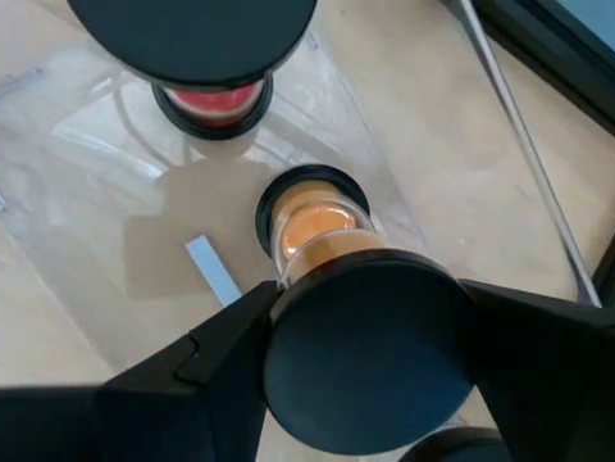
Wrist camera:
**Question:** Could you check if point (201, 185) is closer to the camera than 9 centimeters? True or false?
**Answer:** False

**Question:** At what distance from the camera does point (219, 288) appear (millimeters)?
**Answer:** It's roughly 181 millimeters from the lens.

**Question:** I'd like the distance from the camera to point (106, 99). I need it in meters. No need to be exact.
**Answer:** Roughly 0.17 meters.

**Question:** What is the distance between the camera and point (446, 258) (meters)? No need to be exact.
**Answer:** Approximately 0.20 meters.

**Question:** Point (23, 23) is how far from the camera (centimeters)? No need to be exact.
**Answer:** Depth: 16 centimeters.

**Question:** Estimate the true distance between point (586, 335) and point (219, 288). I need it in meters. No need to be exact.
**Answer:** roughly 0.15 meters

